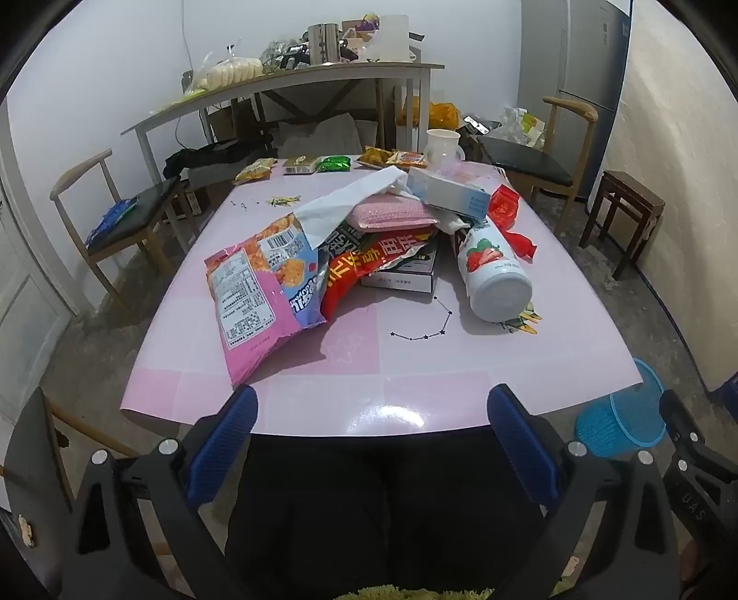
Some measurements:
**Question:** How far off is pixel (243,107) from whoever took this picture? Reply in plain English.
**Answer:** Relative to the camera, pixel (243,107) sits at a depth of 130.4 centimeters.

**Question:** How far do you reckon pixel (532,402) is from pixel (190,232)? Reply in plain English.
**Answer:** From pixel (532,402) to pixel (190,232) it is 152.4 centimeters.

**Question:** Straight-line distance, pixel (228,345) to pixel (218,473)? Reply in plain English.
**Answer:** The straight-line distance between pixel (228,345) and pixel (218,473) is 19.3 centimeters.

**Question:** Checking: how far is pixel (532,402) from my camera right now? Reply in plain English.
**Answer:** The distance between the lens and pixel (532,402) is 20.6 centimeters.

